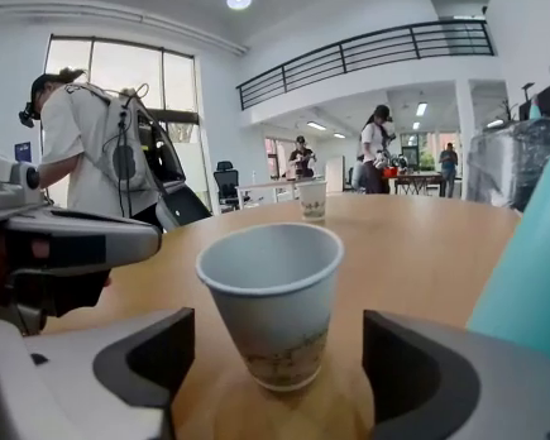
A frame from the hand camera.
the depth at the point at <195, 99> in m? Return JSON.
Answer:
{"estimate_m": 3.96}
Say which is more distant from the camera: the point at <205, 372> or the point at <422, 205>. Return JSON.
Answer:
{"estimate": "point at <422, 205>"}
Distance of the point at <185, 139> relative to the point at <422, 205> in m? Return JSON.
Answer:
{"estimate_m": 4.73}
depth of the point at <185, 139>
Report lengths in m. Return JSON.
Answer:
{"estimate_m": 4.02}
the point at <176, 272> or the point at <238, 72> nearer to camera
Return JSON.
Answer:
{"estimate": "point at <176, 272>"}
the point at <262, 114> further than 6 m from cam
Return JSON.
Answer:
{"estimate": false}
